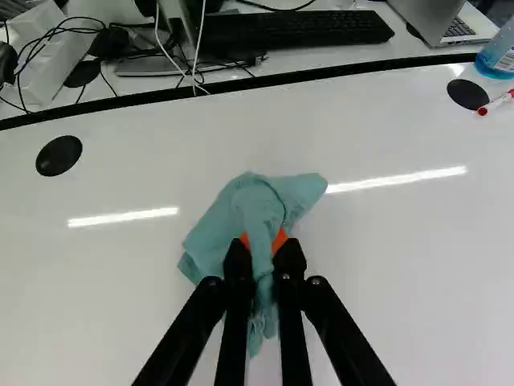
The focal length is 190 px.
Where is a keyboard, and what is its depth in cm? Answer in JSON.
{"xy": [296, 29], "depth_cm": 41.8}
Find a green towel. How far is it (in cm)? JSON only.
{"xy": [259, 217], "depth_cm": 15.2}
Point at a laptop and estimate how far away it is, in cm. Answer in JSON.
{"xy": [442, 21], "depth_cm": 38.3}
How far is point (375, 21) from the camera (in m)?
0.436
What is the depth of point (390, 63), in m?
0.423
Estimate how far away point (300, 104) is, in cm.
38.2
